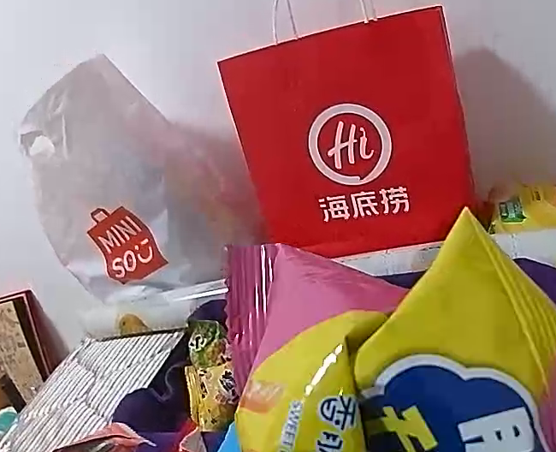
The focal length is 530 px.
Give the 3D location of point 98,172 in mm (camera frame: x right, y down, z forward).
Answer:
(-200, -65, 562)

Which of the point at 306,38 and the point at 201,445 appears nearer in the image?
the point at 201,445

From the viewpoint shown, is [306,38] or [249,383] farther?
[306,38]

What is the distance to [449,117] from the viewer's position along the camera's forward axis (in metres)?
0.472

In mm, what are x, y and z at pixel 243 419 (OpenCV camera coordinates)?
(-7, 32, 85)

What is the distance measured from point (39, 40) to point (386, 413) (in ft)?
2.766

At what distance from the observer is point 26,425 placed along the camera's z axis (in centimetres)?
52.3

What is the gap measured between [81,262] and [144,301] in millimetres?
119

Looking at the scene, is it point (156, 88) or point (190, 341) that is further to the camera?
point (156, 88)

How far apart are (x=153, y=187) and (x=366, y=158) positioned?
0.230 m

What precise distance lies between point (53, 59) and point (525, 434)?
2.744ft

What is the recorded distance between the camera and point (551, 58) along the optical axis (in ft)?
1.750

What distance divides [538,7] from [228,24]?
37.2 cm

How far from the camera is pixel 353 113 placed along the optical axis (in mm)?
507

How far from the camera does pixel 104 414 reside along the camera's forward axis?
49.1 centimetres

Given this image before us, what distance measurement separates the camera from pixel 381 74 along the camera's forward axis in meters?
0.481

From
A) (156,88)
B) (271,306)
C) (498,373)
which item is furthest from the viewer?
(156,88)

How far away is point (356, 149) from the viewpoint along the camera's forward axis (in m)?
0.521

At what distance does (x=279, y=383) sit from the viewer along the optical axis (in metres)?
0.083

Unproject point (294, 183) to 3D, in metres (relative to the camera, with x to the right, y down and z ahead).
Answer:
(0.017, -0.045, 0.561)

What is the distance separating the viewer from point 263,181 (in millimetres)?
572

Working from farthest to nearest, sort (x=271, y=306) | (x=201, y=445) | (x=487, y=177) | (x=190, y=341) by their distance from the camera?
(x=487, y=177) > (x=190, y=341) > (x=201, y=445) > (x=271, y=306)

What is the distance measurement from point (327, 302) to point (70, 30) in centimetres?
77.0
